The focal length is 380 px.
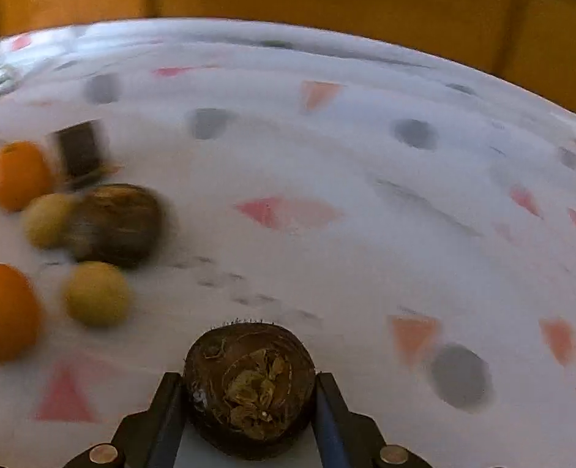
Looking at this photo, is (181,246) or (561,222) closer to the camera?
(181,246)

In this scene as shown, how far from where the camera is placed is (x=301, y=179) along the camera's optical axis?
0.21 metres

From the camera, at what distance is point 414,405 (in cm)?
12.2

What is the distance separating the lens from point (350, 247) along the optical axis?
0.17 metres

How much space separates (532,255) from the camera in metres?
0.19

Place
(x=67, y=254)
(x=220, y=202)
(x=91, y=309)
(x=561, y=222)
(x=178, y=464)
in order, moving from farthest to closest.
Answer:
(x=561, y=222), (x=220, y=202), (x=67, y=254), (x=91, y=309), (x=178, y=464)

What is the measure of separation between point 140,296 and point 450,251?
0.488 feet

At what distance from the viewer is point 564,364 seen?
138 mm

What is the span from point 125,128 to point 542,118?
1.280ft

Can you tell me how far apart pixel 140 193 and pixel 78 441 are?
105 mm

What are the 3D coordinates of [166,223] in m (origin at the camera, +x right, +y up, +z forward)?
(-0.053, 0.005, 0.158)

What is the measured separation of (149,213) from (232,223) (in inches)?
1.63

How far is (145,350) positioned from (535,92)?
0.46m

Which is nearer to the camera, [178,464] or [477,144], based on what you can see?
[178,464]

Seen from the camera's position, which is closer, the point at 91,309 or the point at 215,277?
the point at 91,309

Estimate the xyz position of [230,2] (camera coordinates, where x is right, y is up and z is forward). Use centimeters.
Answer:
(-5.3, 25.1, 34.6)

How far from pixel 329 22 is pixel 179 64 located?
0.536 ft

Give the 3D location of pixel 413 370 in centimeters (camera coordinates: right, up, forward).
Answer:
(4.9, -5.1, 13.2)

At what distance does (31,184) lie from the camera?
0.16 meters

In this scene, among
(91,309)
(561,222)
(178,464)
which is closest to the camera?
(178,464)

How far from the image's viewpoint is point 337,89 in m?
0.24

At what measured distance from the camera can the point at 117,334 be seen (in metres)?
0.13

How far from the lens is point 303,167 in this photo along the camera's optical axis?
21.3 cm
